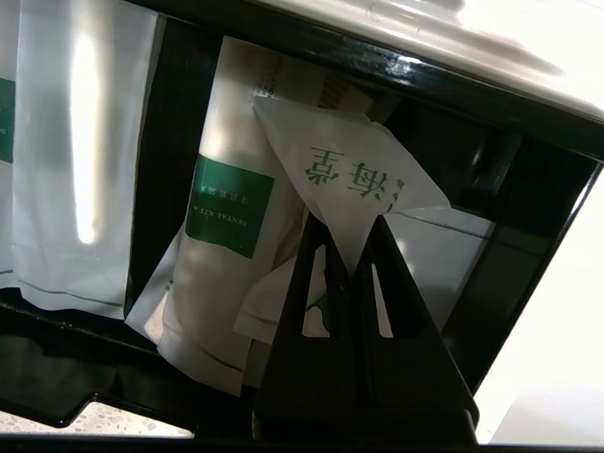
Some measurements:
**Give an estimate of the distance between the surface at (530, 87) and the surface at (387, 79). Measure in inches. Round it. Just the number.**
1

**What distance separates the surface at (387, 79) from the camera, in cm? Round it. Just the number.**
8

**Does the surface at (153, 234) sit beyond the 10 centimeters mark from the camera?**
yes

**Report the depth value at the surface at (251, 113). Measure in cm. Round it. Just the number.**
12

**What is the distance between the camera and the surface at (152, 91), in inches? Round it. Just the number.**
5

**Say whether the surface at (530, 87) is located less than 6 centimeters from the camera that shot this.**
no

